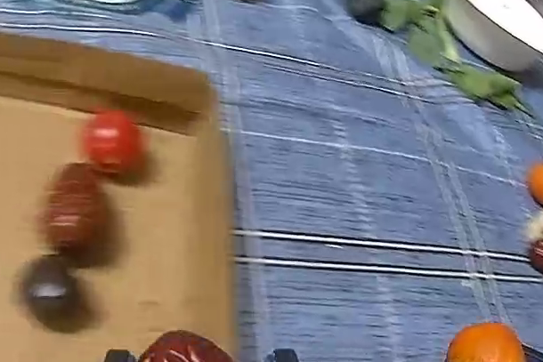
Is a gripper opening of 3 inches too small to fit around the red tomato located at 113,141?
[A] Yes
[B] No
Answer: B
right or left: to end up in the horizontal centre of the frame, which way does the red tomato located at 113,141 move?
[A] right
[B] left
Answer: A
